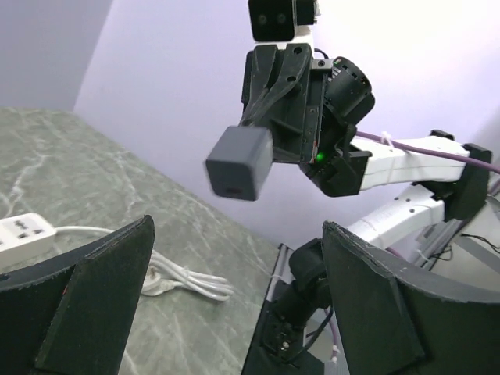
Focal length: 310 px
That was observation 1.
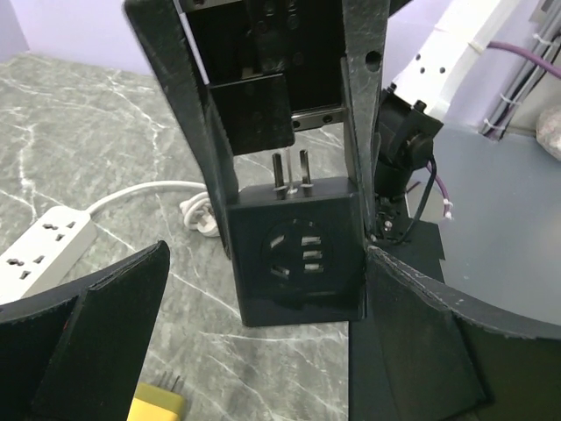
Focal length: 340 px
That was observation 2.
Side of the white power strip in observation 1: left.
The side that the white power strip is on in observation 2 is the left.
